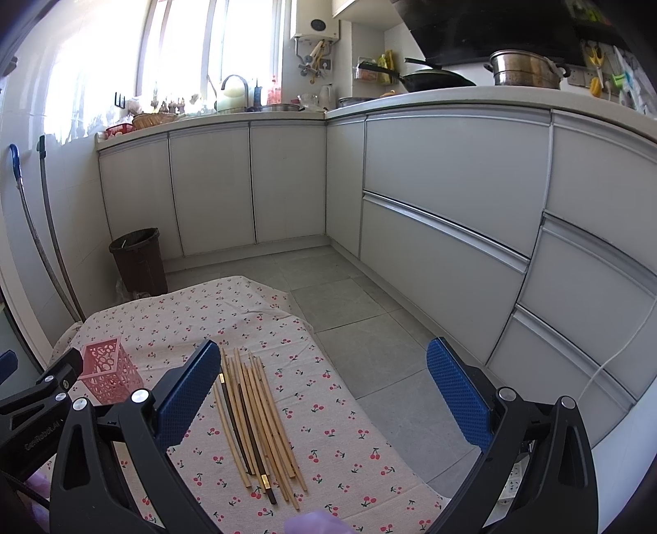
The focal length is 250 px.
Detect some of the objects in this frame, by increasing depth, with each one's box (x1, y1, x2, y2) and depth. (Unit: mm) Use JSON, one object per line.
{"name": "wooden chopstick", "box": [248, 351, 296, 478], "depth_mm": 259}
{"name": "wooden chopstick", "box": [222, 348, 256, 476], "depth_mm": 347}
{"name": "black frying pan", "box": [358, 58, 476, 92], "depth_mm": 698}
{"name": "brown trash can", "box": [109, 228, 168, 296], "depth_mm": 832}
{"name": "wicker basket", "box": [132, 113, 177, 130], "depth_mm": 866}

